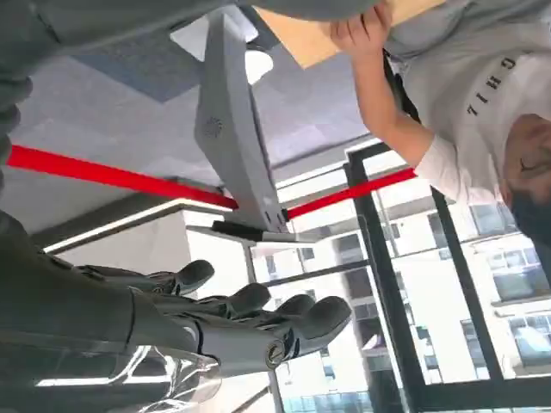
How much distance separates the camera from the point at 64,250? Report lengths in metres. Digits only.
3.768

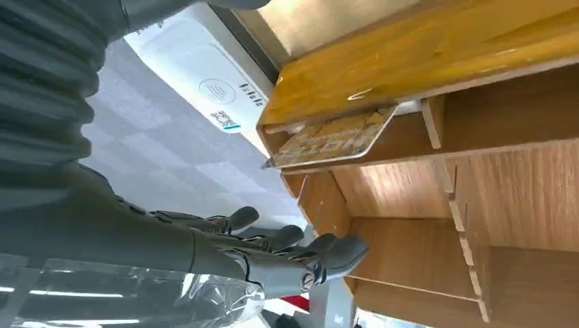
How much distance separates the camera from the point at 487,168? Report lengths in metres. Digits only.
0.177

